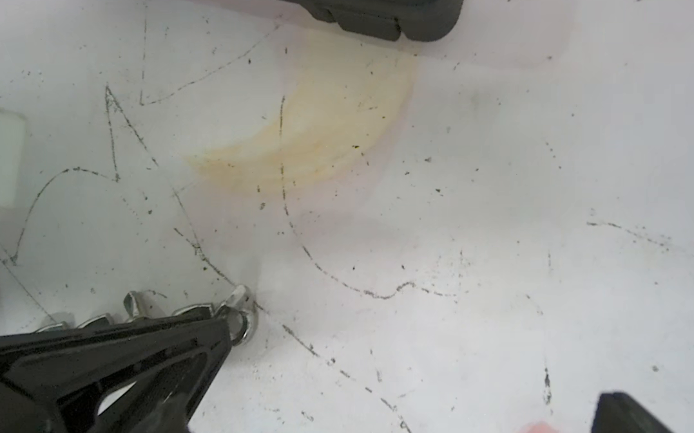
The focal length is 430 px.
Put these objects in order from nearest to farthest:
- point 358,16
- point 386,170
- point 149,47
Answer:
1. point 358,16
2. point 386,170
3. point 149,47

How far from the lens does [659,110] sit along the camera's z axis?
16.5 centimetres

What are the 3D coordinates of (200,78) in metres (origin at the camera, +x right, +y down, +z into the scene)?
(-0.075, -0.068, 0.228)

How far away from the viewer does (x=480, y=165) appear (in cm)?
18.5

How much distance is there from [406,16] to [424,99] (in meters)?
0.04

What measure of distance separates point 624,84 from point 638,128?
0.062ft

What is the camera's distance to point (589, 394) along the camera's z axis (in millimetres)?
169

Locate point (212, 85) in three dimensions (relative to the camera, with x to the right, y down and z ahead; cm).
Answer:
(-6.8, -6.4, 22.6)

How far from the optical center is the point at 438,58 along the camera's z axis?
0.631 feet

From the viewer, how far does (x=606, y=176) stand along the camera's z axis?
6.68 inches

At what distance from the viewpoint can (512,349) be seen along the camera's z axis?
0.18 metres

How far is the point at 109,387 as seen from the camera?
16.1 centimetres

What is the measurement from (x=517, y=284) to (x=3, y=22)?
1.040 feet

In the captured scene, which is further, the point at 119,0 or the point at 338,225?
the point at 119,0

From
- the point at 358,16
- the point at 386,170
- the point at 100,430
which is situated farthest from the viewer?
the point at 386,170

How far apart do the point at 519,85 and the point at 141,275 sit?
0.20 metres

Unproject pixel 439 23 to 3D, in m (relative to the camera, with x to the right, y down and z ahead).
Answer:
(0.038, -0.074, 0.168)

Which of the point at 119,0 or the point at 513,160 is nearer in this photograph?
the point at 513,160

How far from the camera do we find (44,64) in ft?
0.84

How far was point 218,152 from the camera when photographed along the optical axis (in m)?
0.22

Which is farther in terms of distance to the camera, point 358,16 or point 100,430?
point 358,16

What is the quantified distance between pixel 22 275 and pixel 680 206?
31.8cm
